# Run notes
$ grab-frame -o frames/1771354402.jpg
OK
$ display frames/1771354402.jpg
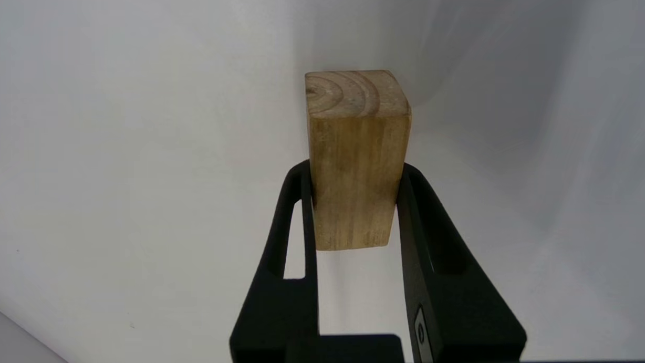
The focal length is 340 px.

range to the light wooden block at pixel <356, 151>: 0.099 metres
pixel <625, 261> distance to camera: 0.157 metres
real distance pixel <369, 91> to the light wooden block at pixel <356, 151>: 0.019 metres
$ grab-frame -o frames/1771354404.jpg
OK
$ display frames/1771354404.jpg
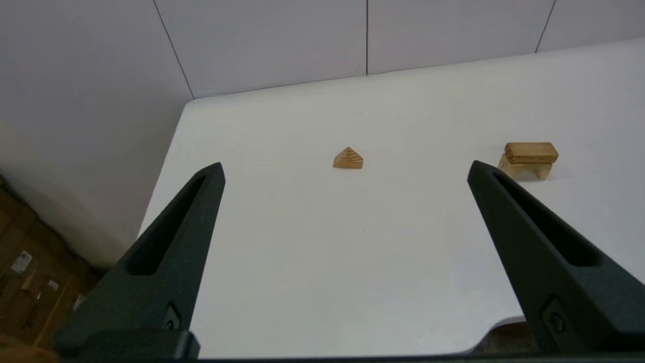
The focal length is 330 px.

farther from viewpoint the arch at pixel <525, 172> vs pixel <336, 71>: pixel <336, 71>
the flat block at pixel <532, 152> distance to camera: 0.454 metres
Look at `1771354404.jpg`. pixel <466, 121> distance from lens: 0.593 metres
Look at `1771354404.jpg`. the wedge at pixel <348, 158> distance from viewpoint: 0.524 metres
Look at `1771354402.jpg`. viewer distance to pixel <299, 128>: 0.144 metres
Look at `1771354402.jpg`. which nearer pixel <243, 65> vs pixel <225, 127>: pixel <243, 65>
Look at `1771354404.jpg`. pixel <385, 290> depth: 0.378 metres
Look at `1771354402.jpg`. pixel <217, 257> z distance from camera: 0.219 metres
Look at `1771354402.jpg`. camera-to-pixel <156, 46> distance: 0.132 metres
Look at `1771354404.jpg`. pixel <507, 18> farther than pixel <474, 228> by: 0.249 metres
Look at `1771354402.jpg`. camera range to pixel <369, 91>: 0.102 metres
